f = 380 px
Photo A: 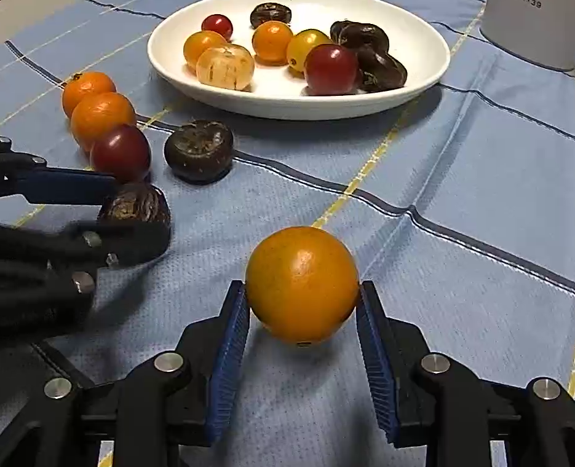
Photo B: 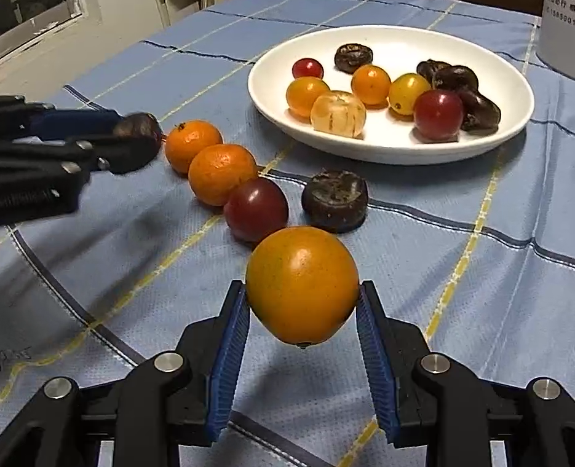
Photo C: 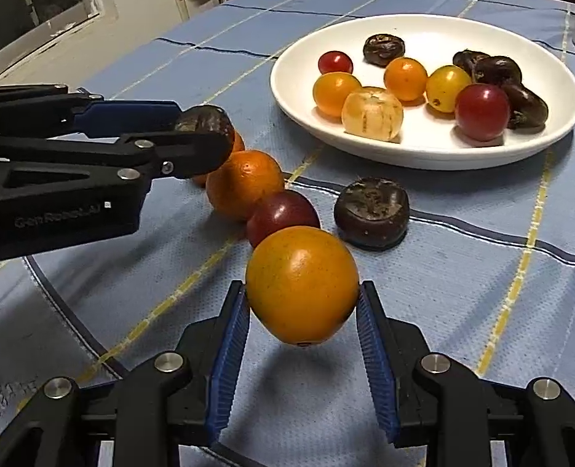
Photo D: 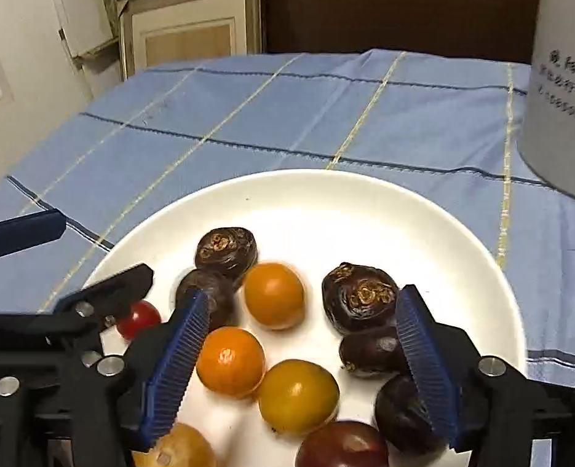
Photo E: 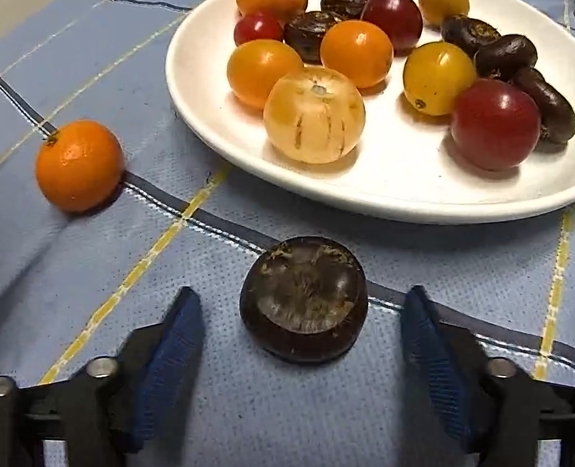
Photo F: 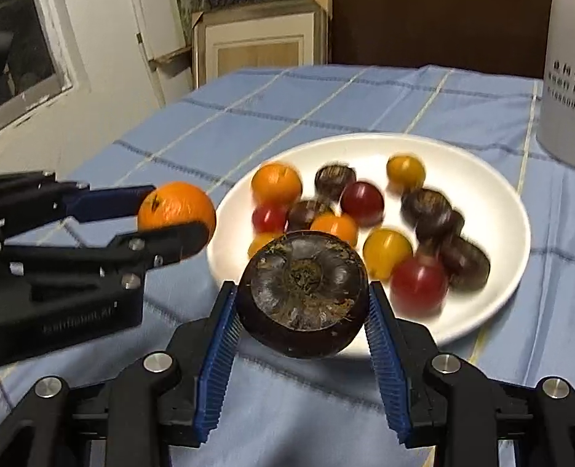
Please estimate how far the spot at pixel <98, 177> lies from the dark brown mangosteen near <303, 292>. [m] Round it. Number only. 0.49
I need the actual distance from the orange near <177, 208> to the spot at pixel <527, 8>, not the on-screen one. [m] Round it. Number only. 1.15
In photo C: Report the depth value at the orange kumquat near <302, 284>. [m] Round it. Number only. 0.10
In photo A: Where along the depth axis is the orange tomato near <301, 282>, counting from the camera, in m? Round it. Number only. 0.10
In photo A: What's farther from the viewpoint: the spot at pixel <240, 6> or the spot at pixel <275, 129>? spot at pixel <240, 6>
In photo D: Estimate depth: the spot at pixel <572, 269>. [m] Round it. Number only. 0.21
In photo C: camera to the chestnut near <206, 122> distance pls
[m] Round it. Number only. 0.17
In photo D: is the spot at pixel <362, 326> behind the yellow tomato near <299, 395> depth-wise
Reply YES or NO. YES
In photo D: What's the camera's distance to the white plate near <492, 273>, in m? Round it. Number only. 0.18
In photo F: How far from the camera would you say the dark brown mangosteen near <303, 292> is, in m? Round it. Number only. 0.11
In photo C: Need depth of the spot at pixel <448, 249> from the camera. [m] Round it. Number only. 0.19
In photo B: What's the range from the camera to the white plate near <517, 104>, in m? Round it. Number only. 0.27
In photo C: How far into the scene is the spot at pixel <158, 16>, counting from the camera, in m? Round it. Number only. 1.28
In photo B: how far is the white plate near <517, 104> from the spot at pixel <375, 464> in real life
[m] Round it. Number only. 0.29
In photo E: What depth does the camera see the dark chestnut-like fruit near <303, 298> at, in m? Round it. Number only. 0.12
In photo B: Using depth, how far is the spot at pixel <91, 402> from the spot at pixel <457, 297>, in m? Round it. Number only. 0.17
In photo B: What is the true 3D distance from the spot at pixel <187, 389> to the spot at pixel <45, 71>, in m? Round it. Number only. 1.45
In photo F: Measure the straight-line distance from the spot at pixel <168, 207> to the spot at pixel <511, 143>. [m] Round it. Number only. 0.39
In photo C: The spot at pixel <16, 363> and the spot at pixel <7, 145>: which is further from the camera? spot at pixel <16, 363>
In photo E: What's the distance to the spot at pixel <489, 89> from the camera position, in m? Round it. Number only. 0.13
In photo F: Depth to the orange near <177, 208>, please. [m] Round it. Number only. 0.19
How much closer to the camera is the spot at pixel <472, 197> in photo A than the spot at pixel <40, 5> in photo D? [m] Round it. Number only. 0.74
